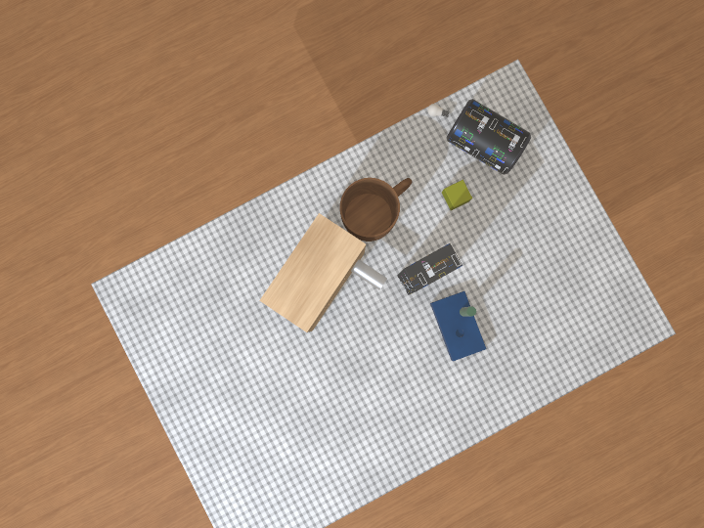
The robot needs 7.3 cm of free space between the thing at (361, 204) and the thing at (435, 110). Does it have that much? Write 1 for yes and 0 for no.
1
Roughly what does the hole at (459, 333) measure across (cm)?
1.3 cm
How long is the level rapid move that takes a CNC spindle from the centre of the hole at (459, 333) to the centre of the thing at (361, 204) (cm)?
22.9 cm
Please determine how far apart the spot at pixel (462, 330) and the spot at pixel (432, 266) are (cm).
16.4 cm
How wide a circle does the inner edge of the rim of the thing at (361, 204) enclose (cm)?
8.2 cm
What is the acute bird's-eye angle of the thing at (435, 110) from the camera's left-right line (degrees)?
16°
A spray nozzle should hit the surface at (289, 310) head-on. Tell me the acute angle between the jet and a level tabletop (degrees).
90°
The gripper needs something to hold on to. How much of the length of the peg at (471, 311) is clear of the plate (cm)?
6.4 cm
